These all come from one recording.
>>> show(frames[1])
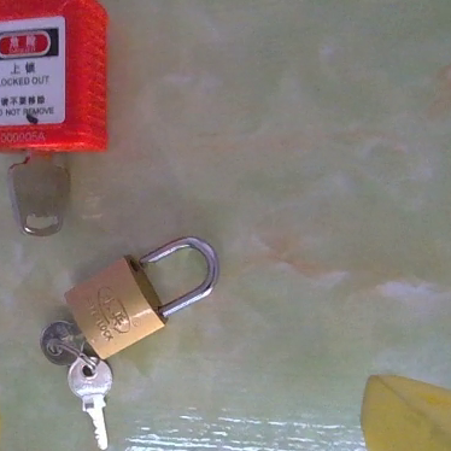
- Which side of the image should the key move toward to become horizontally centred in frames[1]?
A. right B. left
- A
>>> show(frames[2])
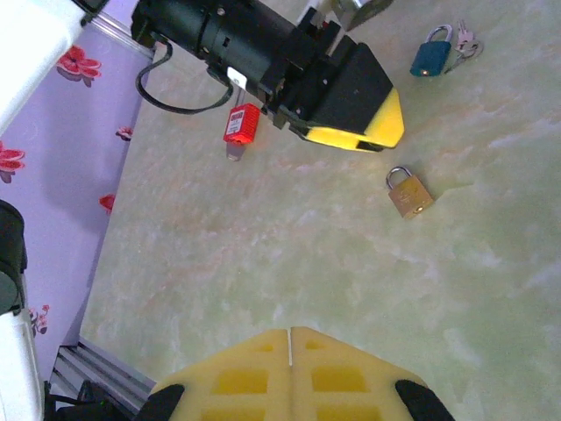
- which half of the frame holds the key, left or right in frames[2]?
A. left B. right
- B
